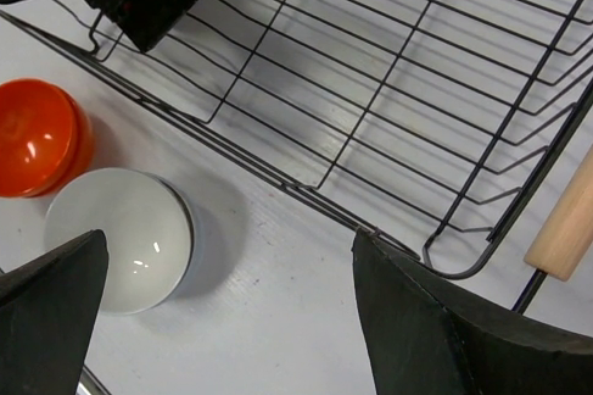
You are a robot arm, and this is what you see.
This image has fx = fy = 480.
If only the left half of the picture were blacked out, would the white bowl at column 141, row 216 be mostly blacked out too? yes
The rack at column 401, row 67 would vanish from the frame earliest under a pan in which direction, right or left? left
